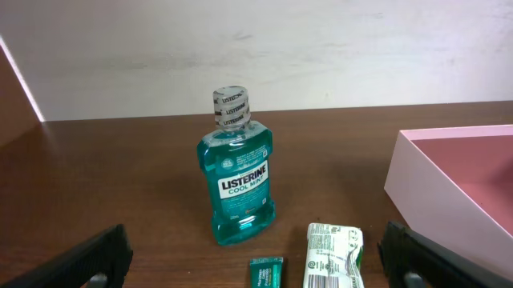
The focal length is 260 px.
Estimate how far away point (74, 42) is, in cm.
54.7
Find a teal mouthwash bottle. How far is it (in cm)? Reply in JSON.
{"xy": [236, 147], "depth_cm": 23.8}
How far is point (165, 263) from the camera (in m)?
0.279
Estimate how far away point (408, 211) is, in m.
0.314
